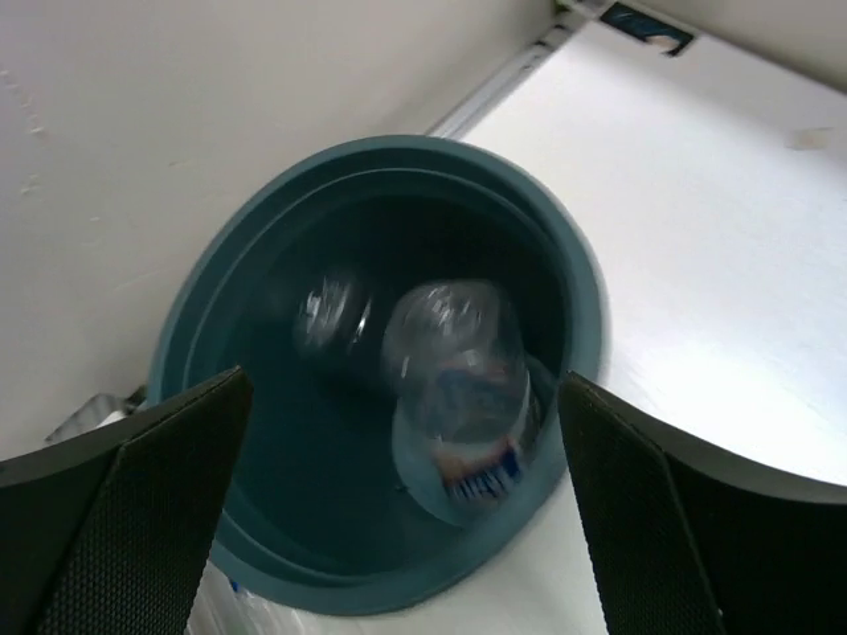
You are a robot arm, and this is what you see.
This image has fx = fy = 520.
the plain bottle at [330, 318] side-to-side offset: left: 56 mm
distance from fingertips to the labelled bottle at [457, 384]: 136 mm
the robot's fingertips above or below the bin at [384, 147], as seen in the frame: below
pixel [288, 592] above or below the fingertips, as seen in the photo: below
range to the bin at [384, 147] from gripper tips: 163 mm
